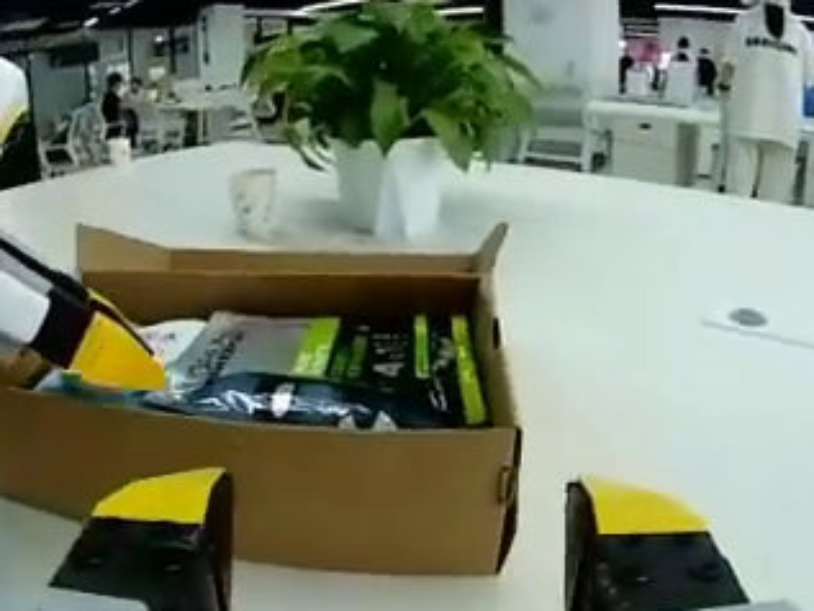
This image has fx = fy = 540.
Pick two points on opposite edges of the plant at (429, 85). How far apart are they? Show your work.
True size ≈ 36.6 cm
Edges: (247, 82), (535, 87)
Apparent size = √((535 − 247)² + (87 − 82)²) = 288 px
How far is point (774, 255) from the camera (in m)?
0.59
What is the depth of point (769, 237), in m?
0.66
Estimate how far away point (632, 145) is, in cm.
296.5
